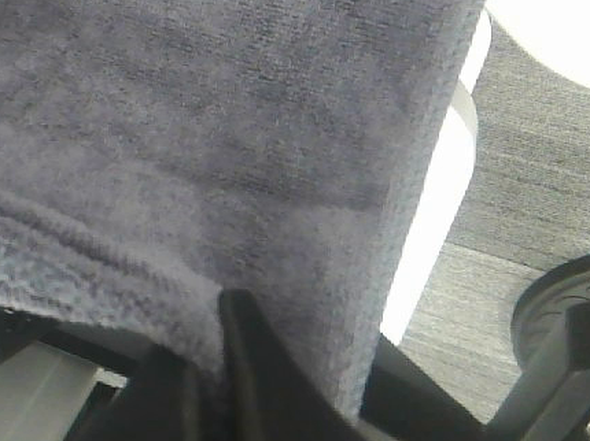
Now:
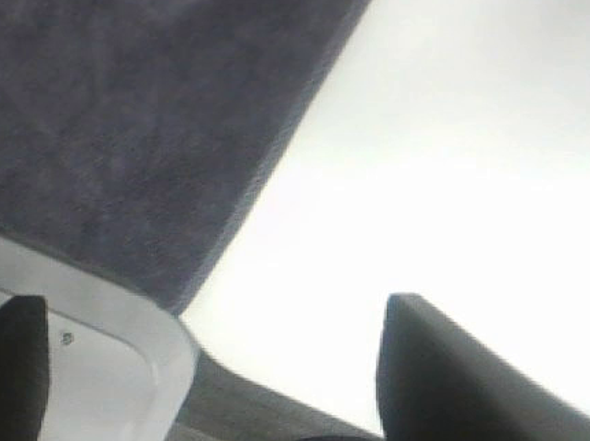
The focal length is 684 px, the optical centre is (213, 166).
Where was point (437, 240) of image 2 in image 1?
out of view
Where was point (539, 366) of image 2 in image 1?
out of view
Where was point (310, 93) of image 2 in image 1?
out of view
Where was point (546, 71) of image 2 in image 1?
out of view
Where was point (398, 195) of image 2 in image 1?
out of view
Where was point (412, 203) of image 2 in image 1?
out of view
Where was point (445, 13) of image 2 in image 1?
out of view
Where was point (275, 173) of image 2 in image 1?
out of view
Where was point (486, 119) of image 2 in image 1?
out of view
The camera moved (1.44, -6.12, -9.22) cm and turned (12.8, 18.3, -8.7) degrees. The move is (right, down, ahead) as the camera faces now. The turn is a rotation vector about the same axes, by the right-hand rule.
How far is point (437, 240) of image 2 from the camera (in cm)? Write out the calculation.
In image 1: out of view, so can't triangulate
Depth ≈ 26.2 cm
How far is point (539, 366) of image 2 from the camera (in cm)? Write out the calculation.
In image 1: out of view, so can't triangulate
Depth ≈ 27.6 cm
